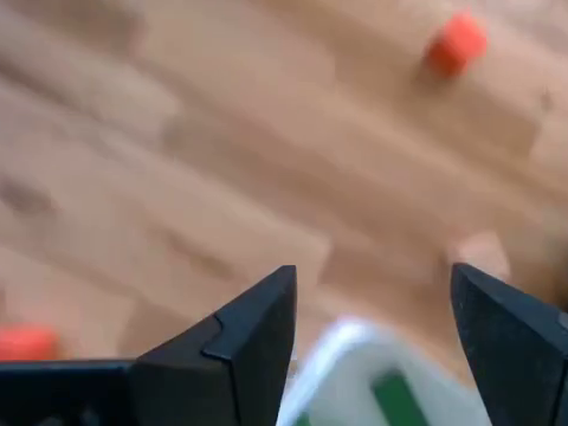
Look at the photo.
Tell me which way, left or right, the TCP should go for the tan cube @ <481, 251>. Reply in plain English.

Relative to the end effector, the tan cube @ <481, 251> falls on the right.

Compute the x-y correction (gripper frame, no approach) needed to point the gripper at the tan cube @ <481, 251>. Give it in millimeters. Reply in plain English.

To center the tan cube @ <481, 251> on the tool axis, the gripper moves 88 mm to the right and 66 mm down.

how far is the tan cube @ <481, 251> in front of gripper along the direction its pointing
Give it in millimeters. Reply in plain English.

Moving straight along its axis, the tool tip reaches the level of the tan cube @ <481, 251> after 150 mm.

